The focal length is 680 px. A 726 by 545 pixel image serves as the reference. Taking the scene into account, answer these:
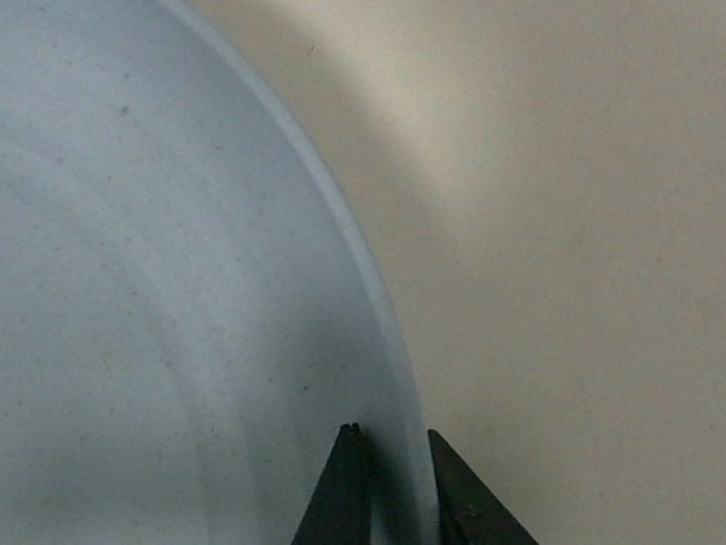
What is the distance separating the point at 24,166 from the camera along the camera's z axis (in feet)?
0.38

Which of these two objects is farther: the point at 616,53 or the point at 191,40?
the point at 616,53

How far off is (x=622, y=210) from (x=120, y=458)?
9.6 cm

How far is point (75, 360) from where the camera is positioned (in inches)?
4.29

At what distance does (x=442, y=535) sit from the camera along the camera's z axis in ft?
0.27

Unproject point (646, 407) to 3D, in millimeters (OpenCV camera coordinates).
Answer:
(48, 23, 118)

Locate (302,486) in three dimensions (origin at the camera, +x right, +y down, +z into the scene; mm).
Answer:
(-9, 33, 104)

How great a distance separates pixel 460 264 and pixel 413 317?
13 mm

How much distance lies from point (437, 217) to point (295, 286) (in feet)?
0.10

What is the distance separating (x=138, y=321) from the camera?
0.363 feet

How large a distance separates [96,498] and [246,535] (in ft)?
0.08

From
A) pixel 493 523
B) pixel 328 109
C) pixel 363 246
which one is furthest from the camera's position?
pixel 328 109

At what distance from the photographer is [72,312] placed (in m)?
0.11

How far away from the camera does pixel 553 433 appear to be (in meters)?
0.12

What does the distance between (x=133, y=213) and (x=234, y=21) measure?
0.04 meters

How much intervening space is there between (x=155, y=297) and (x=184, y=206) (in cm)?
1.6

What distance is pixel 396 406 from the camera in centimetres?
9.1

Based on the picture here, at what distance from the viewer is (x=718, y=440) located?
11.8 cm

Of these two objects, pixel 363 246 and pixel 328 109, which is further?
pixel 328 109

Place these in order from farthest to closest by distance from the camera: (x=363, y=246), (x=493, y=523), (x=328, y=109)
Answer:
(x=328, y=109), (x=363, y=246), (x=493, y=523)

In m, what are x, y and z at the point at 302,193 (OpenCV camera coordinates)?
(-0.009, -0.012, 0.104)

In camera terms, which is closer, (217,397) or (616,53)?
(217,397)

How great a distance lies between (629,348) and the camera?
120mm
